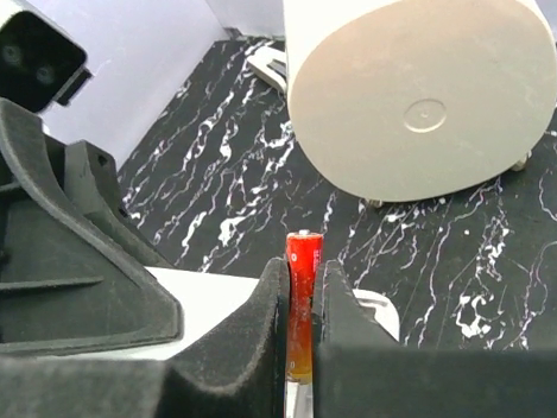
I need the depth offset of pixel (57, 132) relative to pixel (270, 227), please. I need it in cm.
It's 13.4 cm farther away.
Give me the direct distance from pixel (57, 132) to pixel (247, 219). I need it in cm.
Straight line: 31.2 cm.
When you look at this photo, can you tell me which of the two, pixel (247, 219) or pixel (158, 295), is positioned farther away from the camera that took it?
The more distant is pixel (247, 219).
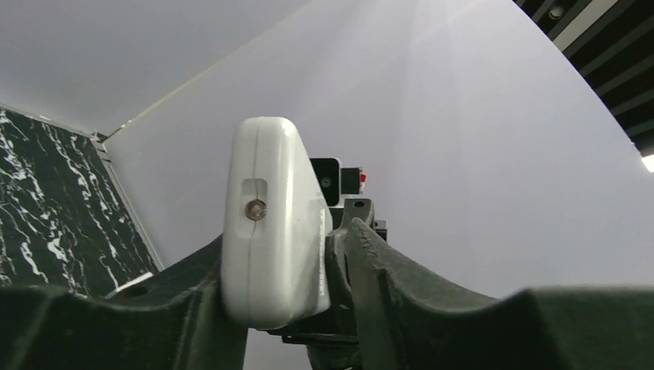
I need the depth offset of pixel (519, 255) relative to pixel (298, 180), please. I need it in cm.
It's 64.7 cm farther away.
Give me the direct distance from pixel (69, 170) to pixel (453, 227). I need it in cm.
Straight line: 77.2 cm.
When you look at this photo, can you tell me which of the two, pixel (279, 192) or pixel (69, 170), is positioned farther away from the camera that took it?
The more distant is pixel (69, 170).
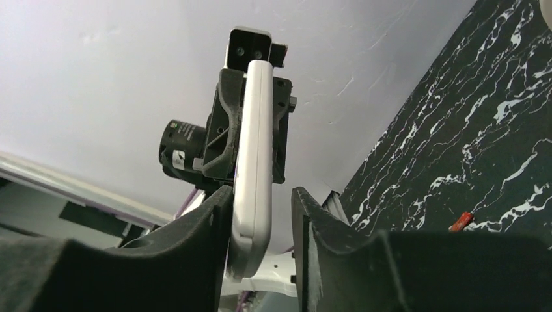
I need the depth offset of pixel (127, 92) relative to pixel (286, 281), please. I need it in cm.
It's 19.3 cm farther away.
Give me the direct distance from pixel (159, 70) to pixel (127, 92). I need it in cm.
Straight line: 9.7 cm.
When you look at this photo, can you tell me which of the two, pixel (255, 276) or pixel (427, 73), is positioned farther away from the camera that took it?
The more distant is pixel (427, 73).
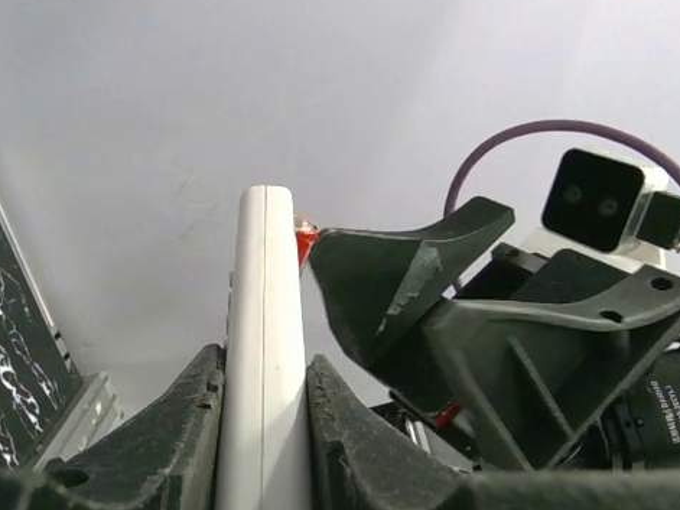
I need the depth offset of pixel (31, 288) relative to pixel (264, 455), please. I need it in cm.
It's 60.2 cm farther away.
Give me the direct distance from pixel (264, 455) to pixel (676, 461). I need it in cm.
Straight line: 26.3 cm.
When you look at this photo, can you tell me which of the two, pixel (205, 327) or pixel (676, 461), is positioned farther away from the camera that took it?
The more distant is pixel (205, 327).
